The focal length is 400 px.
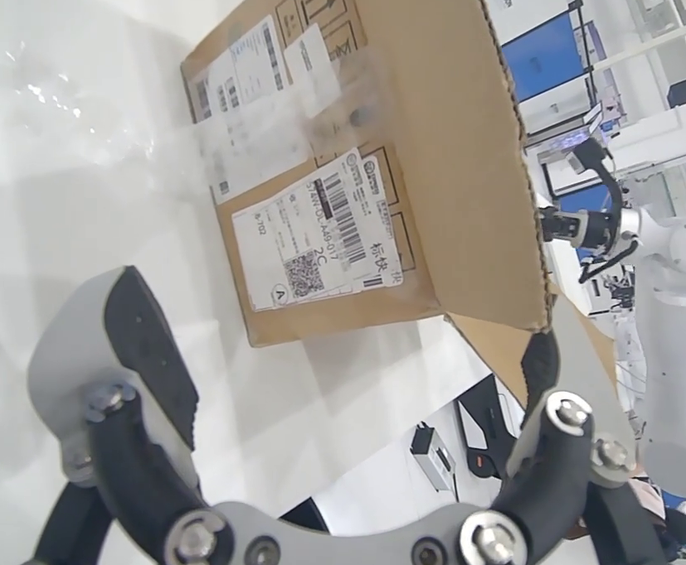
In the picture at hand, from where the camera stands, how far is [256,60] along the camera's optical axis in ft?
0.855

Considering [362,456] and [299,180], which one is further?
[362,456]

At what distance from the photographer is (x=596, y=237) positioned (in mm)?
521

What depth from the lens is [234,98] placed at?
0.277 m

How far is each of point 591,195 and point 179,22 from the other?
656.5 cm

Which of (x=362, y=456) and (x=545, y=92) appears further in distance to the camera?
(x=545, y=92)

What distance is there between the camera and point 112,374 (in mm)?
81

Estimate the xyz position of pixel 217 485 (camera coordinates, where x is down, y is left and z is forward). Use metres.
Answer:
(0.136, 0.084, 0.264)

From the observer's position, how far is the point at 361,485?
4.421 ft

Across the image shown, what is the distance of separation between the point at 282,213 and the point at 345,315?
0.081 m

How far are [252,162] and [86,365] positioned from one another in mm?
219

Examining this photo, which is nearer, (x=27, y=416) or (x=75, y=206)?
(x=27, y=416)

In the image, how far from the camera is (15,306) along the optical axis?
0.196 metres

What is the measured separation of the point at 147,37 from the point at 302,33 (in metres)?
0.139

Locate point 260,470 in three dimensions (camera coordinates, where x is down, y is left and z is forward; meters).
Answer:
(0.140, 0.061, 0.293)

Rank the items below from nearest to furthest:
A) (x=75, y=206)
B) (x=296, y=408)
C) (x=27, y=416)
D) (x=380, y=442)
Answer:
(x=27, y=416) < (x=75, y=206) < (x=296, y=408) < (x=380, y=442)

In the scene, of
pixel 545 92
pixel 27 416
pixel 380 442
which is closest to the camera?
pixel 27 416

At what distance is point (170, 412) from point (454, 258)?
0.124 metres

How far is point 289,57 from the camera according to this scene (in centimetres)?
24.6

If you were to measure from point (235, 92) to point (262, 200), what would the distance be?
0.263 feet

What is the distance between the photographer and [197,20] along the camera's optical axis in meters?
0.335

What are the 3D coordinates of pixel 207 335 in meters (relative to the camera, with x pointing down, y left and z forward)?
(0.038, 0.096, 0.283)

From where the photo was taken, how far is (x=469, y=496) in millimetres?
1938
